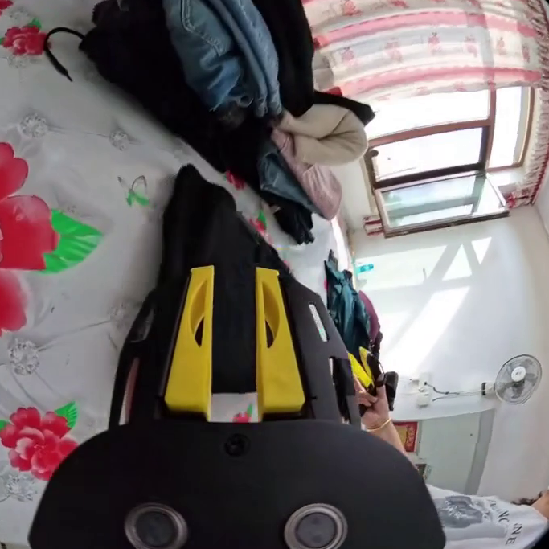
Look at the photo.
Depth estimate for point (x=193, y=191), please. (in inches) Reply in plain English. In camera coordinates, point (x=193, y=191) has a depth of 11.7 in.
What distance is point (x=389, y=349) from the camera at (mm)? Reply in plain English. Looking through the camera, point (x=389, y=349) is about 1947 mm away.
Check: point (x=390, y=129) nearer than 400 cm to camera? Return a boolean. true
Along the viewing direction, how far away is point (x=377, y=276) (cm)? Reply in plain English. The range from the camera to point (x=377, y=276) is 226.2 cm.
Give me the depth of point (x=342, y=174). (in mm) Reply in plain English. The distance from the camera to point (x=342, y=174) is 1901 mm.
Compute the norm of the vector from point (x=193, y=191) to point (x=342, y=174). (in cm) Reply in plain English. In the real scene, point (x=193, y=191) and point (x=342, y=174) are separated by 193.4 cm, point to point.
